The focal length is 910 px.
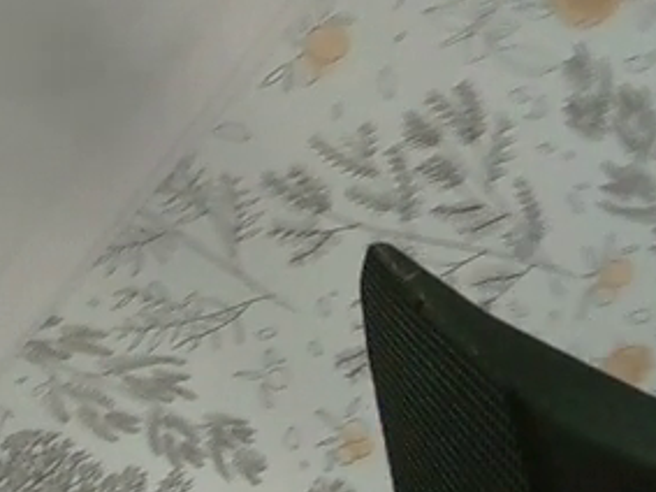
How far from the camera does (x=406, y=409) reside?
12.5 cm

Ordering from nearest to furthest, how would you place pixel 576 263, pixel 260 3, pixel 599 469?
pixel 599 469 < pixel 260 3 < pixel 576 263

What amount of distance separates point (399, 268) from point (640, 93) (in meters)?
0.21

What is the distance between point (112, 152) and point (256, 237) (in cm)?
5.5

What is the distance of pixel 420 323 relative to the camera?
11.7 cm

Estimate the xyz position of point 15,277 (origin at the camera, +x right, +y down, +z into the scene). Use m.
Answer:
(-0.096, 0.010, 0.272)

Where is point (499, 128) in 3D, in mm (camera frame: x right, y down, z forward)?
(55, -39, 307)

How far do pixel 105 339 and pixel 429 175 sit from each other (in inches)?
4.64

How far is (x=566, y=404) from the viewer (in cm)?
8.9

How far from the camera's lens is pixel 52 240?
0.27 meters

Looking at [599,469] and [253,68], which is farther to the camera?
[253,68]

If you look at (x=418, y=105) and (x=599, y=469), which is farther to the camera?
(x=418, y=105)

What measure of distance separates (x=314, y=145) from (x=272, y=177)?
0.055 feet

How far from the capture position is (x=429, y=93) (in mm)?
295

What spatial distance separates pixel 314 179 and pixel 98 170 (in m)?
0.07

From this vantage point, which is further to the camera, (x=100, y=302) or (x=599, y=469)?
(x=100, y=302)

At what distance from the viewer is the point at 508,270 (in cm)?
32.8

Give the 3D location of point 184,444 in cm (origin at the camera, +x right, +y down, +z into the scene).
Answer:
(-4.9, 6.7, 31.2)

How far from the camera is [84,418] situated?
0.30 m

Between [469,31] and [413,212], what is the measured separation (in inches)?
2.40

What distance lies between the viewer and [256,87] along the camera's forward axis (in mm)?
276

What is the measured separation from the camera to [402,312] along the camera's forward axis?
0.415ft

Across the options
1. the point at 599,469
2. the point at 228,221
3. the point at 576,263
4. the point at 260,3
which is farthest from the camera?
the point at 576,263
